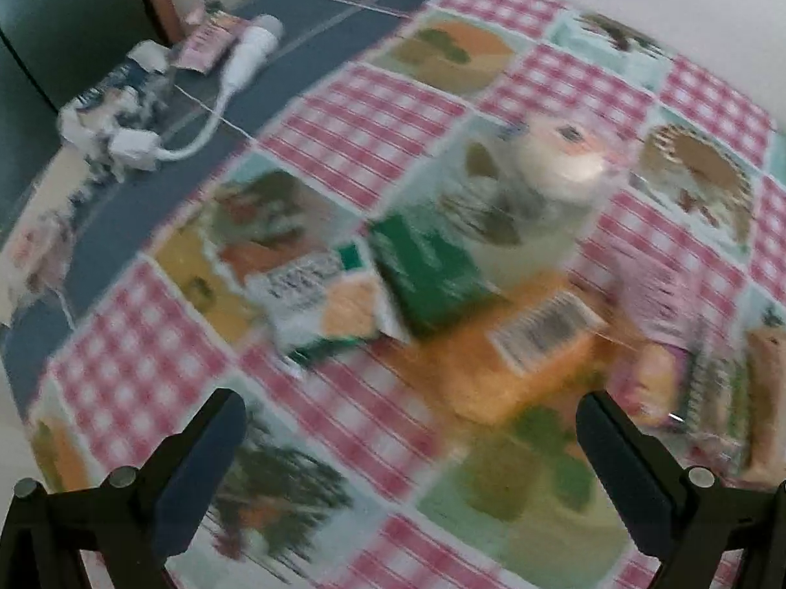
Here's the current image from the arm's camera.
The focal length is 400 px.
> Poking the barcode near (548, 327) so it moves toward the image's vertical centre line: left or right side?
[A] left
[B] right
[B]
> If we cropped this photo down to only its left half, would the barcode near (548, 327) still be in it?
[A] yes
[B] no
[B]
